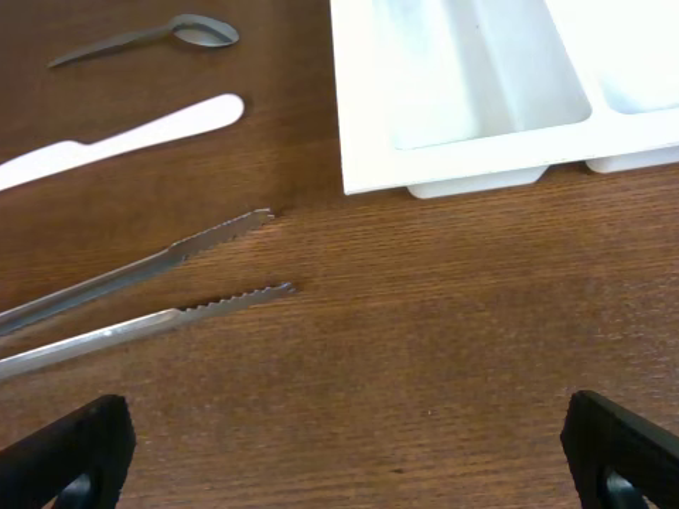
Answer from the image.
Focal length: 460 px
1. So how far away from us is pixel column 252, row 405 in this picture? (in centimeters) Leave out the unit.
18.1
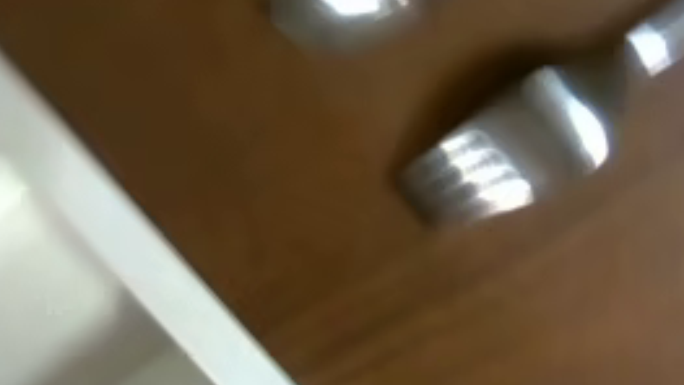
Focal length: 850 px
2. So how far away from us is pixel column 482, row 206 in this picture? (in centimeters) Leave out the unit.
26.0
